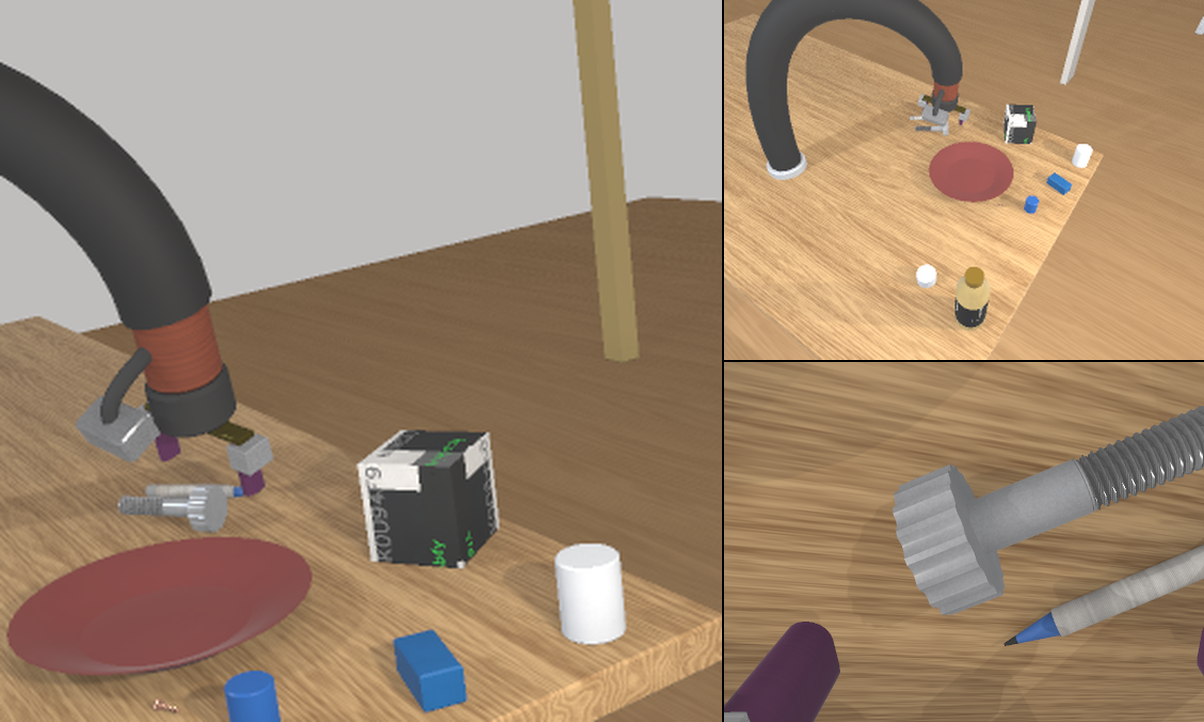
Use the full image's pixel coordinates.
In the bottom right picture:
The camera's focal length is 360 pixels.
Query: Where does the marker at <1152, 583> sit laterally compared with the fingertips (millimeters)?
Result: 54 millimeters right
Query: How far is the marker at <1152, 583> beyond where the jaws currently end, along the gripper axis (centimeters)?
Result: around 4.4 centimeters
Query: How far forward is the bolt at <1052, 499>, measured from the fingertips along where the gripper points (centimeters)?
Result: around 1.1 centimeters
